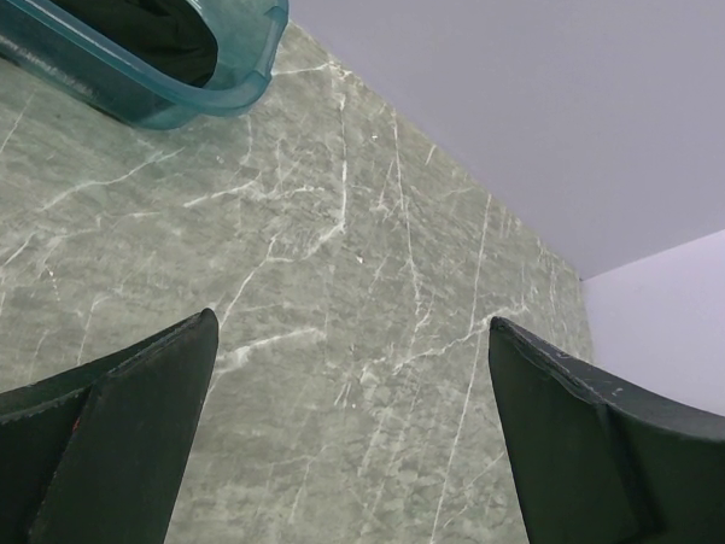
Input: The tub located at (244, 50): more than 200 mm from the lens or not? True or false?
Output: True.
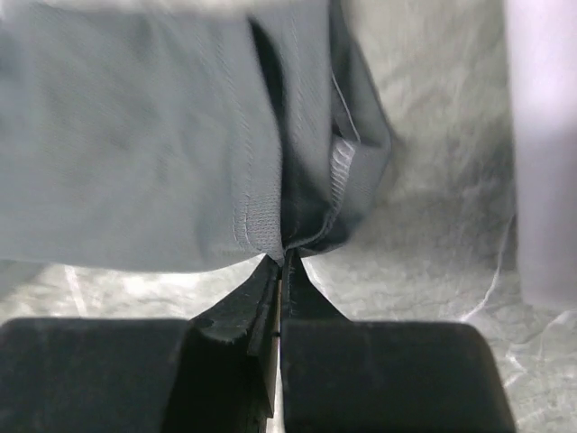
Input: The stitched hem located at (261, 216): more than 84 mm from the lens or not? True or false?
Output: True.
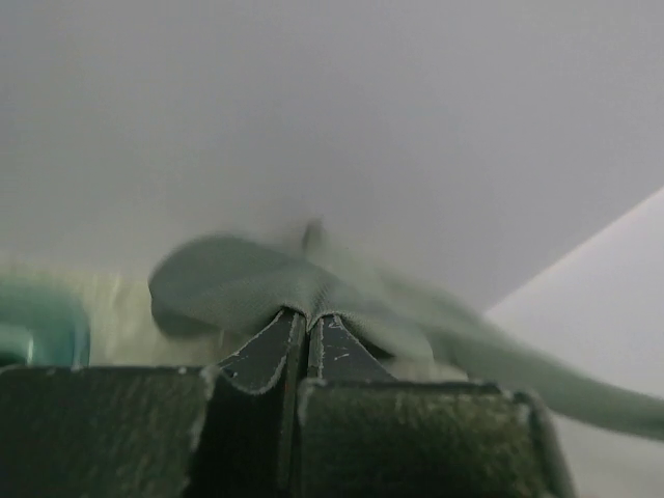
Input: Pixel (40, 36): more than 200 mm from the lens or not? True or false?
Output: True.
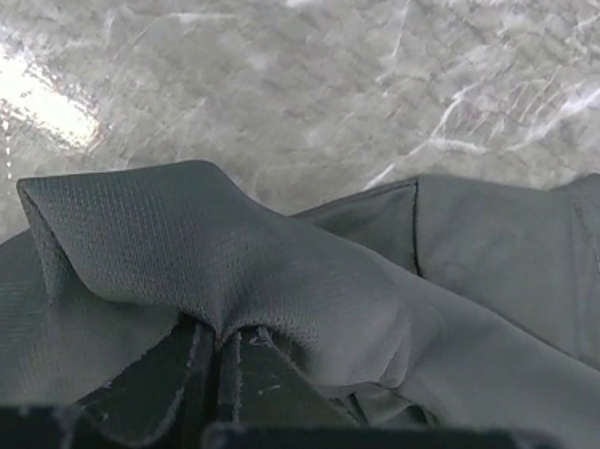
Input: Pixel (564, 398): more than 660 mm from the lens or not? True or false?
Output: False.
